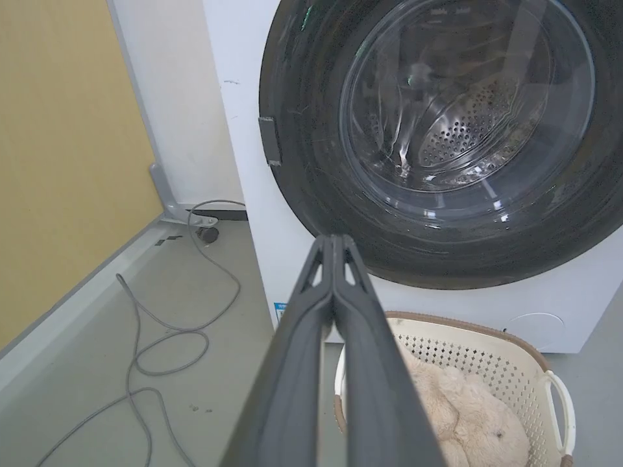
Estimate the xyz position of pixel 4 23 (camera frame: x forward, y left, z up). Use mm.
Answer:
(638, 622, 426)

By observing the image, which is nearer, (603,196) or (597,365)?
(603,196)

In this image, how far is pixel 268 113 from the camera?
0.397 metres

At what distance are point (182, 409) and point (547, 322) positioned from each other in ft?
2.321

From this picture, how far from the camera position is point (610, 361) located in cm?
57.7

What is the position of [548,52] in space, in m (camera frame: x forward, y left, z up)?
(0.343, -0.285, 0.220)

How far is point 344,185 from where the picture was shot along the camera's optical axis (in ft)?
1.501

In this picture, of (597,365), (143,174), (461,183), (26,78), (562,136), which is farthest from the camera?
(143,174)

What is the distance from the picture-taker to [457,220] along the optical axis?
0.463 metres

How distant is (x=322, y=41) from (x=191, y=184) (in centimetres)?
93.6

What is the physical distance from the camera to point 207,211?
3.994ft

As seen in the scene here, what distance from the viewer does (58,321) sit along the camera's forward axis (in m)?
0.835

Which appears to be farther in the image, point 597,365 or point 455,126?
point 597,365

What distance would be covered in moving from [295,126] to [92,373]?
72.2 cm

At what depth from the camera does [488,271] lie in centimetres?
44.7

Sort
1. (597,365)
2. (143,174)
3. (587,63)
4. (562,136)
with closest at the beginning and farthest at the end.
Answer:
(587,63) → (562,136) → (597,365) → (143,174)

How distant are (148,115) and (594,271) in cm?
122.6

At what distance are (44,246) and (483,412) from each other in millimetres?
963

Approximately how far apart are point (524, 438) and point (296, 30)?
1.998ft

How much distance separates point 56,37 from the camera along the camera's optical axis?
0.746 metres

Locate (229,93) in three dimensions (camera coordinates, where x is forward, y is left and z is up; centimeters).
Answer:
(41.8, 10.7, 18.3)

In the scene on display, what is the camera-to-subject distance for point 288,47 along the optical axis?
1.156 feet

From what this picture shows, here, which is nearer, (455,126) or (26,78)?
(455,126)
